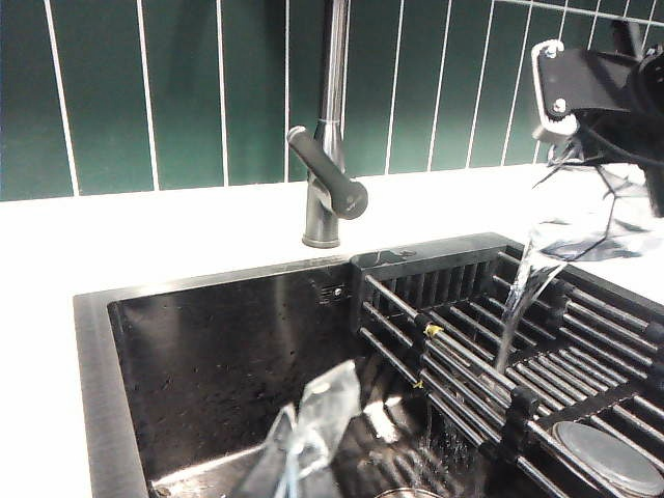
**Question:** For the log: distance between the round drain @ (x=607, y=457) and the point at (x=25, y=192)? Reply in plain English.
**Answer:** It comes to 55 cm.

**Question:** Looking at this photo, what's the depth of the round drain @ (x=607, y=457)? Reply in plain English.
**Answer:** Depth: 33 cm.

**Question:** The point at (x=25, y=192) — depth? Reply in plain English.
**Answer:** Estimated at 47 cm.

